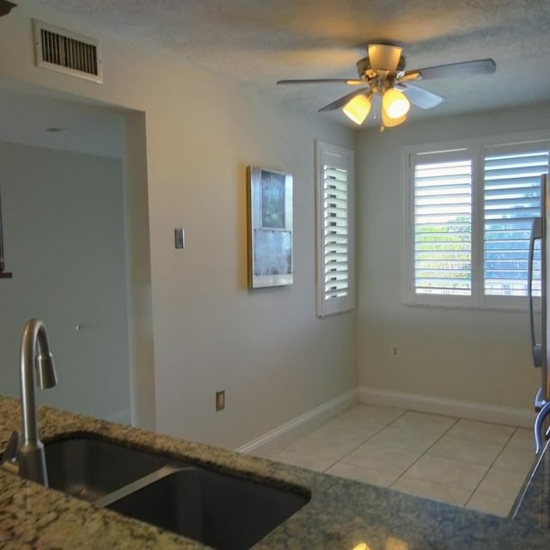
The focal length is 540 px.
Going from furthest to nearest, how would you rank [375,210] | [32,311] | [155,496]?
1. [375,210]
2. [32,311]
3. [155,496]

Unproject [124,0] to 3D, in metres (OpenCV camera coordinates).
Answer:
(-0.62, -1.13, 2.21)

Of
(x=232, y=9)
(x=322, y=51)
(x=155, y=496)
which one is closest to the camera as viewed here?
(x=155, y=496)

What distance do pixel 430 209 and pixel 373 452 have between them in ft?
6.66

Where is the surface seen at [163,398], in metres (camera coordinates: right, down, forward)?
(-0.61, 0.68, 2.95)

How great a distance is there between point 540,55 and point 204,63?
1.86 metres

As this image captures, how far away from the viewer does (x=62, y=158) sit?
409 cm

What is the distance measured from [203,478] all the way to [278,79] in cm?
267

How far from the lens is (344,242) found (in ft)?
15.3

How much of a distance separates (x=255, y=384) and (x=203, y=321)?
2.35 feet

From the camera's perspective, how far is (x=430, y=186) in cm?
450

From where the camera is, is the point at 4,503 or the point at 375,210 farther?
the point at 375,210

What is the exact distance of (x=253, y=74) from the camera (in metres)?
3.23

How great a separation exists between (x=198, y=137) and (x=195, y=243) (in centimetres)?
62

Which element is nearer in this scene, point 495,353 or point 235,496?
point 235,496

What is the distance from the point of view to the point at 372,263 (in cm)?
486

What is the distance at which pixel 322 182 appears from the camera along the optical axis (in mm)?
4316

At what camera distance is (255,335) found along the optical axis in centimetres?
363

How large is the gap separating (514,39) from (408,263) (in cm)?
221

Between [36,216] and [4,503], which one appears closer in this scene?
[4,503]

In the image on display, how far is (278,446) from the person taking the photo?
3842 mm

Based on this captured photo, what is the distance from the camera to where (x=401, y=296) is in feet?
15.4

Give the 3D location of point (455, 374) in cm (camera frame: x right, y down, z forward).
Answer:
(151, 83, 452)
